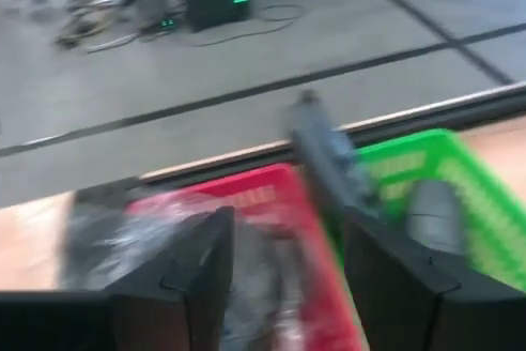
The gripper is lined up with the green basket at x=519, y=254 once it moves 0.130 meters to the right and 0.055 meters down.
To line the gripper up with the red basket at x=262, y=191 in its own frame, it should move 0.010 meters to the left and 0.045 meters down.
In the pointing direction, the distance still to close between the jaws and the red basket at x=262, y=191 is 0.120 meters.
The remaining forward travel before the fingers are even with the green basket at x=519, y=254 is 0.061 meters.
